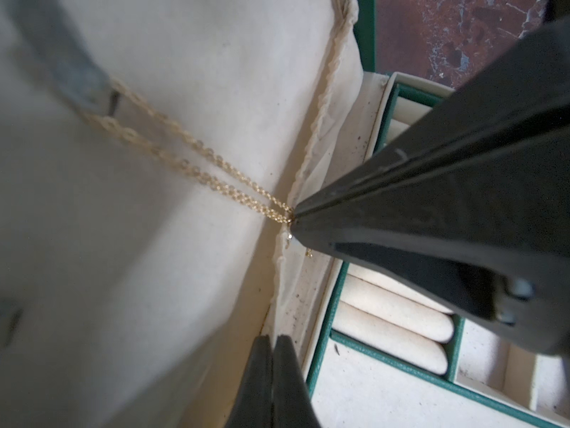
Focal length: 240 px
depth reading for pixel (x=288, y=117) - 0.104 m
pixel (x=358, y=219) distance from lens - 0.069 m
viewer distance to pixel (x=485, y=318) - 0.074 m
range to pixel (x=350, y=360) - 0.140 m
pixel (x=427, y=315) range from camera - 0.147 m
pixel (x=168, y=188)/pixel (x=290, y=86) farther from lens - Pixel (x=290, y=86)
Euclidean pixel (x=290, y=86)–pixel (x=485, y=318) - 0.100 m
